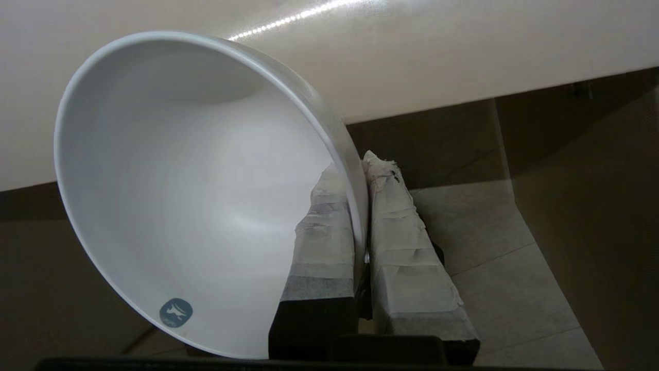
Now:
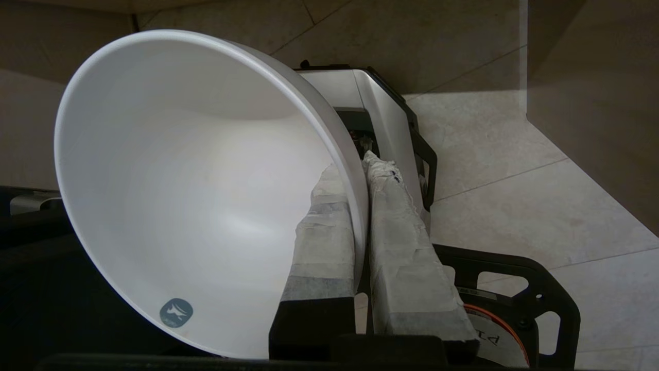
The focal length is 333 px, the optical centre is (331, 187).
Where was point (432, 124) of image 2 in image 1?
[435, 213]
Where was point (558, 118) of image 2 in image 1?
[536, 229]
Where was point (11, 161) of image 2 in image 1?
[82, 292]
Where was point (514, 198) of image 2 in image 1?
[519, 269]
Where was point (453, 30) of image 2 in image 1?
[440, 137]
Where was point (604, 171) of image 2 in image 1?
[571, 299]
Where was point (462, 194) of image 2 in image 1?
[472, 269]
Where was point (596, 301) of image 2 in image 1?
hidden
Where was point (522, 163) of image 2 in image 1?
[521, 239]
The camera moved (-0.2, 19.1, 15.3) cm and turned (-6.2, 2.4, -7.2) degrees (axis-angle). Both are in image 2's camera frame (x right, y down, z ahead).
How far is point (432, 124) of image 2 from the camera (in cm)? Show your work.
In image 1: (435, 213)
Lens distortion: small
Without the rotation = (435, 213) rotated by (6.2, -2.4, 7.2) degrees = (418, 189)
Parallax in y = 189 − 124 = 65 px
Pixels from centre = 189 − 187 = 2 px
Depth = (focal length × move down − pixels from centre × move ahead) ÷ parallax = (333 × 19.1 − 2 × 15.3) ÷ 65 = (6360.3 − 30.6) ÷ 65 = 6329.7 ÷ 65 = 97.4 cm
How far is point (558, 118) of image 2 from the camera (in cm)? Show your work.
In image 1: (536, 229)
Lens distortion: small
Without the rotation = (536, 229) rotated by (6.2, -2.4, 7.2) degrees = (511, 216)
Parallax in y = 216 − 118 = 98 px
Pixels from centre = 216 − 187 = 29 px
Depth = (focal length × move down − pixels from centre × move ahead) ÷ parallax = (333 × 19.1 − 29 × 15.3) ÷ 98 = (6360.3 − 443.7) ÷ 98 = 5916.6 ÷ 98 = 60.4 cm
